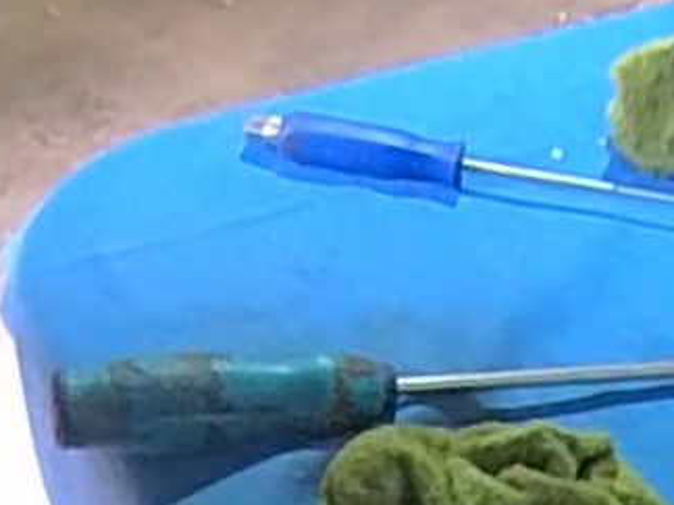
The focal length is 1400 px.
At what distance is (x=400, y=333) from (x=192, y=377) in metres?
0.09

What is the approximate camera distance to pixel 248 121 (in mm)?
594

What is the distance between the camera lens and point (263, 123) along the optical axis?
587 mm

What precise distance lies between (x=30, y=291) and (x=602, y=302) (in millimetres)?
208

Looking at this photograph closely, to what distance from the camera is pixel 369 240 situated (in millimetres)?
543

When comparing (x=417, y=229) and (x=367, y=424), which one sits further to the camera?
(x=417, y=229)

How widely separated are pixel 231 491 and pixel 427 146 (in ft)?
0.65

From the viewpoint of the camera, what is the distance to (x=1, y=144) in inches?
69.47

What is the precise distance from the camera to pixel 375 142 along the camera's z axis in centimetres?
57.4

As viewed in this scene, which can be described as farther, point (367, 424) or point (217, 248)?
point (217, 248)

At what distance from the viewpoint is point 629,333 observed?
0.50m

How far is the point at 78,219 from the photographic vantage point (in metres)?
0.55

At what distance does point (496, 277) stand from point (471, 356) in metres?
0.06

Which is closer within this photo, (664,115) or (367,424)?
(367,424)

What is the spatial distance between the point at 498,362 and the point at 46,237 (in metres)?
0.18

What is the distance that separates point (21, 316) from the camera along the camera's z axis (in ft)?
1.65

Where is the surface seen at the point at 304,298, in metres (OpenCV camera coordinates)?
(-0.012, 0.017, 0.508)

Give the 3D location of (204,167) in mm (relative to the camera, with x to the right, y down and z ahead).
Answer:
(-55, -35, 585)

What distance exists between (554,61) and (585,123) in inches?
2.12

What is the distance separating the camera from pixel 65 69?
192.5 centimetres

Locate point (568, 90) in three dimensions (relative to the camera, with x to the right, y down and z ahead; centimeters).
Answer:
(10.7, -7.5, 64.7)
